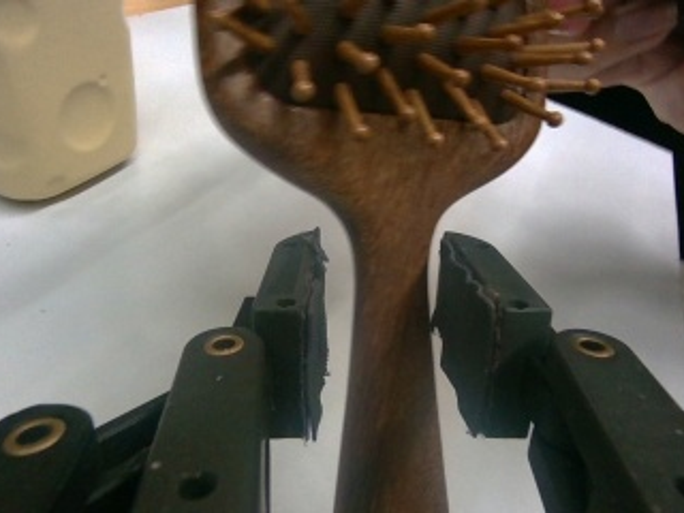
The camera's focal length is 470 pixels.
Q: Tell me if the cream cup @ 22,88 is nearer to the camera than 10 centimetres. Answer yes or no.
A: no
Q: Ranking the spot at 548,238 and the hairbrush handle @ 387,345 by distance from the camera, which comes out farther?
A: the spot at 548,238
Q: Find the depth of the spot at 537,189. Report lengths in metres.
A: 0.349 metres
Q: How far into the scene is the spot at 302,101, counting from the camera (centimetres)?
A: 9.1 centimetres
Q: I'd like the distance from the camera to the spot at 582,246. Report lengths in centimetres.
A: 30.6 centimetres
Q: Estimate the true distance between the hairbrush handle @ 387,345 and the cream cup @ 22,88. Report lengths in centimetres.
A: 19.0 centimetres
